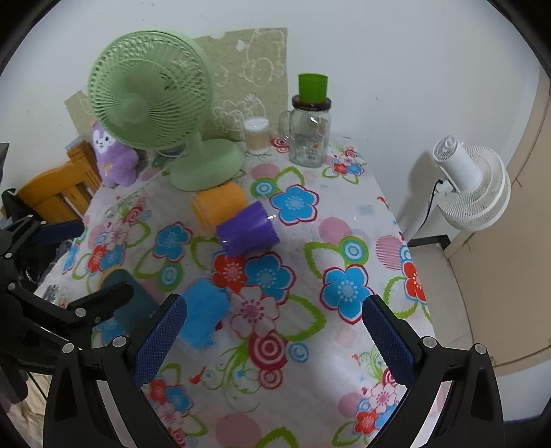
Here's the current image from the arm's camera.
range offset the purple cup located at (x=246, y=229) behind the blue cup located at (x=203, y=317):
0.060 meters.
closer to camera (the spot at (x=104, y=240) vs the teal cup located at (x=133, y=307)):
The teal cup located at (x=133, y=307).
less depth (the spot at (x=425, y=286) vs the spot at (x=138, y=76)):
The spot at (x=138, y=76).
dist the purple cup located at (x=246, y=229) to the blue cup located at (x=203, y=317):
0.122 meters.
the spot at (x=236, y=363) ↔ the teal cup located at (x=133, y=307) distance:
0.150 meters.
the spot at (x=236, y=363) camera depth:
0.226 meters.
